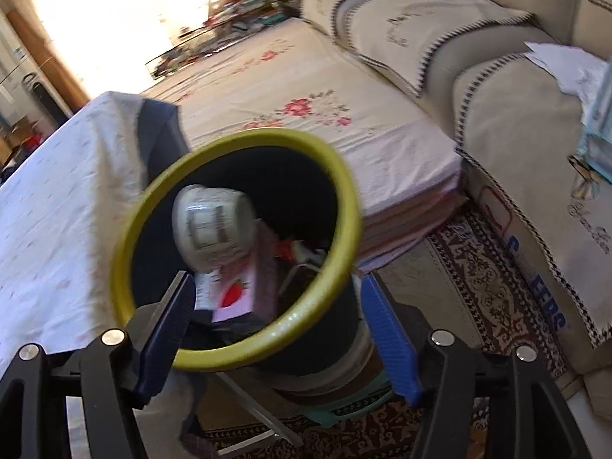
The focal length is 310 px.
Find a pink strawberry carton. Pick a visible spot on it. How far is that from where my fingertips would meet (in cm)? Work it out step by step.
Where the fingertips would meet: pixel (280, 285), depth ≈ 12.9 cm
Pink strawberry carton: pixel (245, 309), depth ≈ 26.5 cm
Forward = object depth − fingertip depth = 26.5 − 12.9 = 13.6 cm
Right of the fingertips ≈ -3.0 cm
Down from the fingertips ≈ 6.2 cm
Distance = √(forward² + right² + down²) = √(13.6² + (-3.0)² + 6.2²) = 15.2 cm
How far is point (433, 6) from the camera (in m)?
0.781
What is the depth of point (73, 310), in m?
0.179
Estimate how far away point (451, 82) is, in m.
0.663
